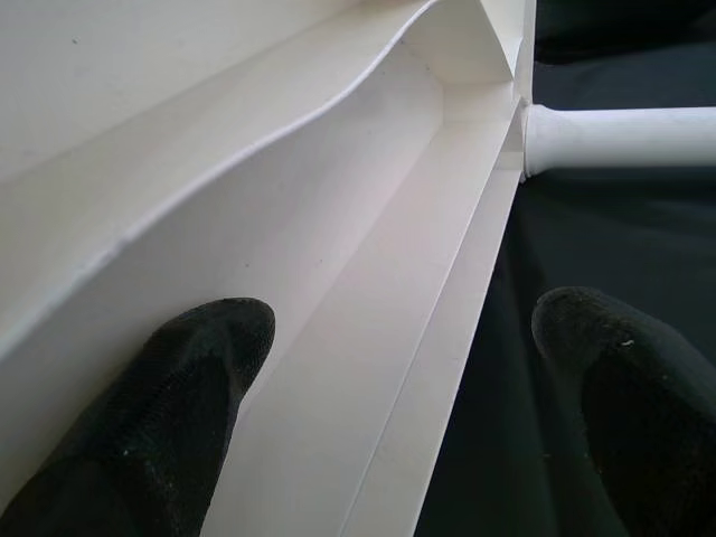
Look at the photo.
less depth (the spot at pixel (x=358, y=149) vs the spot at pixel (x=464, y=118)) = The spot at pixel (x=358, y=149).
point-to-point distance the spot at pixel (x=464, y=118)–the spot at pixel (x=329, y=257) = 13.0 cm.
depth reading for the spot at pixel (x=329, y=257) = 16.5 cm.
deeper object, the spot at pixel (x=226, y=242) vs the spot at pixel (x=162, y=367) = The spot at pixel (x=226, y=242).
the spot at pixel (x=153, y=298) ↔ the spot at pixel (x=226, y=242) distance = 2.0 cm.
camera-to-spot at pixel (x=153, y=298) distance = 9.2 cm.
